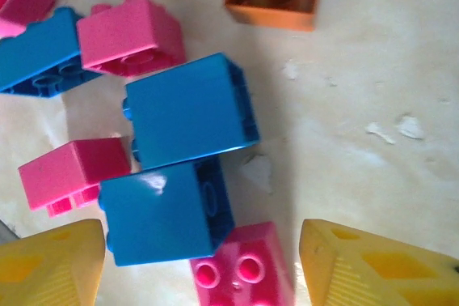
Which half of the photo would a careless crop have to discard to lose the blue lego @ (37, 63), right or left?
Left.

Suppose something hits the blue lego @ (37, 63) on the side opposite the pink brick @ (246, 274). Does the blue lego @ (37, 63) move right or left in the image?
Right.

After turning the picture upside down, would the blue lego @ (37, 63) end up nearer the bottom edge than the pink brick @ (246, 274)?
Yes.

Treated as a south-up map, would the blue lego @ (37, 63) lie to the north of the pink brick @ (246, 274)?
No.

